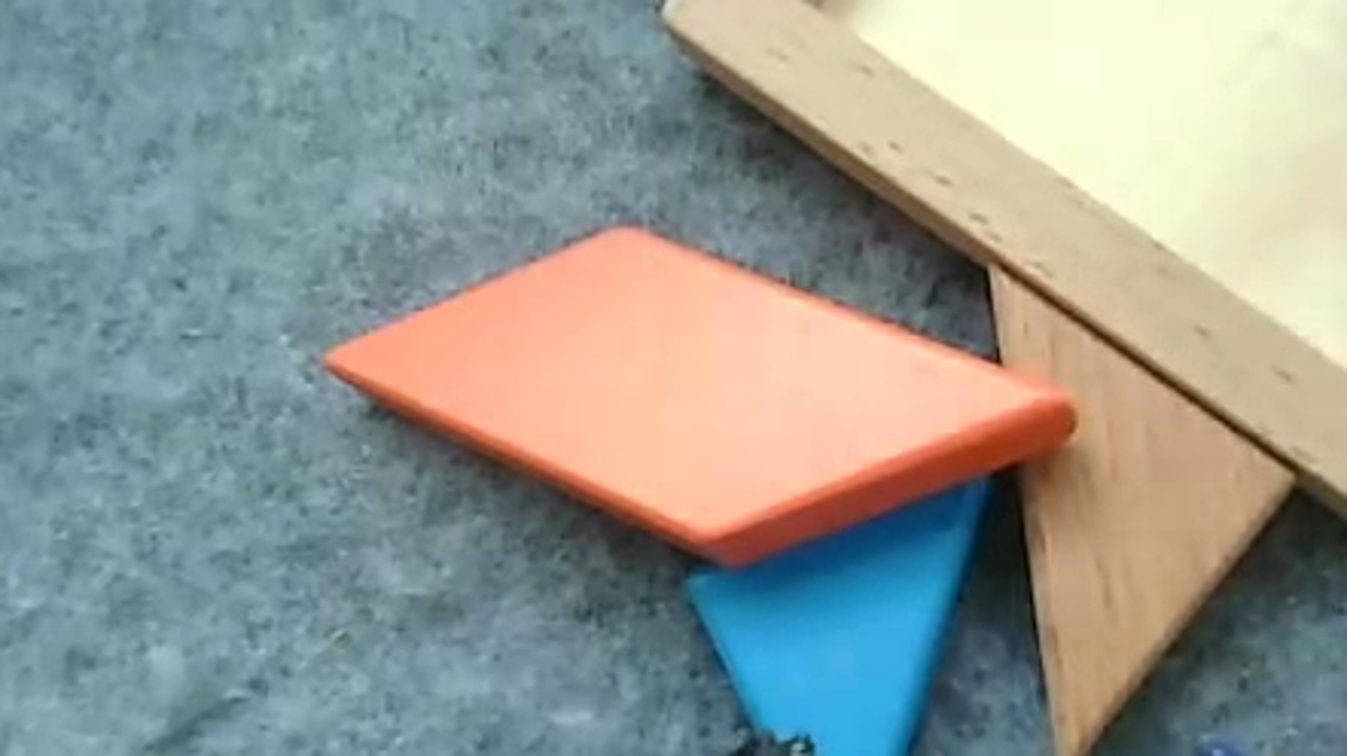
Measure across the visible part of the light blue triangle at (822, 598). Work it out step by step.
True span: about 2.2 cm
Edges: (719, 567), (944, 635)
Span in pixels = sqrt((944 - 719)^2 + (635 - 567)^2) = 235 px
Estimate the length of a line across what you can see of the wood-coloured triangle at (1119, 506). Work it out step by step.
True span: about 2.3 cm
Edges: (1024, 520), (1293, 483)
Span in pixels = sqrt((1293 - 1024)^2 + (520 - 483)^2) = 272 px
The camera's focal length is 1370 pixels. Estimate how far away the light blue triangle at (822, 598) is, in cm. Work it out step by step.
Distance = focal length * true span / span in pixels = 1370 * 2.2 / 235 = 12.8 cm
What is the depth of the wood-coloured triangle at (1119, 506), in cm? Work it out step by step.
Distance = focal length * true span / span in pixels = 1370 * 2.3 / 272 = 11.6 cm
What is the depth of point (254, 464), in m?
0.144
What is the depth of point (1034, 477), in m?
0.122
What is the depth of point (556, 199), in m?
0.141
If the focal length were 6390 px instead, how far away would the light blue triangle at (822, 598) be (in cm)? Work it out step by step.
Distance = focal length * true span / span in pixels = 6390 * 2.2 / 235 = 59.8 cm
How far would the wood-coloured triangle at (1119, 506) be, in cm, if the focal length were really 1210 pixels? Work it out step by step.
Distance = focal length * true span / span in pixels = 1210 * 2.3 / 272 = 10.2 cm
